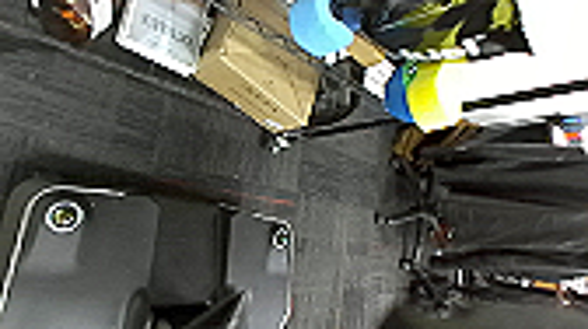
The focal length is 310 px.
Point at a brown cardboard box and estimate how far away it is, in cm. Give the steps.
Position in the image: (260, 78)
Edge pixels: (208, 46), (309, 109)
Span in the image = √((309 − 208)² + (109 − 46)²) = 119 px
Actual span ≈ 31.7 cm
Distance from the camera = focal length × actual span / span in the image = 310 × 31.7 / 119 = 82.6 cm
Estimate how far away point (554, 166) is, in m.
1.24
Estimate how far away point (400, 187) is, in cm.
200.0
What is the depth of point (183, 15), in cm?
74.0
